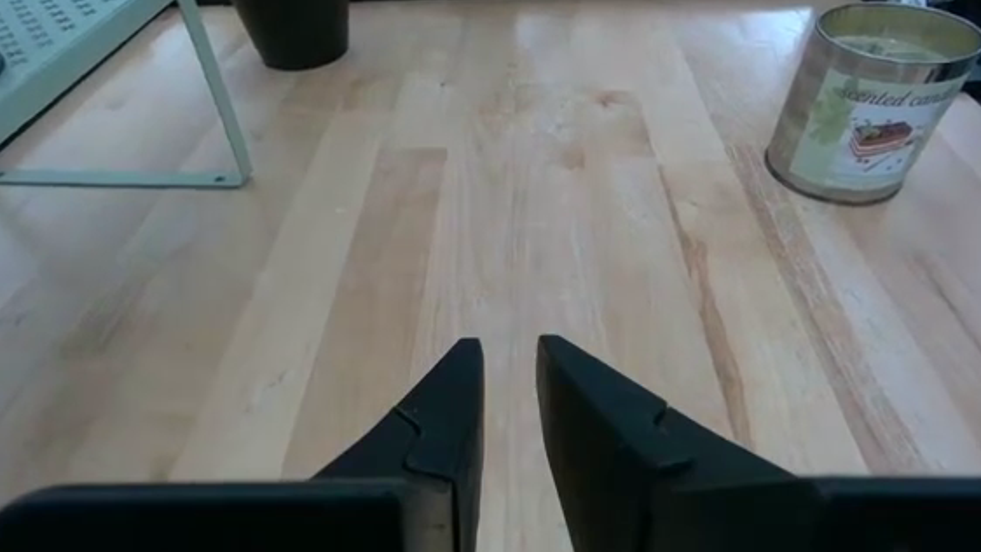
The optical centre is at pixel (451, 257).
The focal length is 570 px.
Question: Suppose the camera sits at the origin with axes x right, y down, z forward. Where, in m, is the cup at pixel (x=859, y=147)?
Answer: (0.223, -0.060, 0.305)

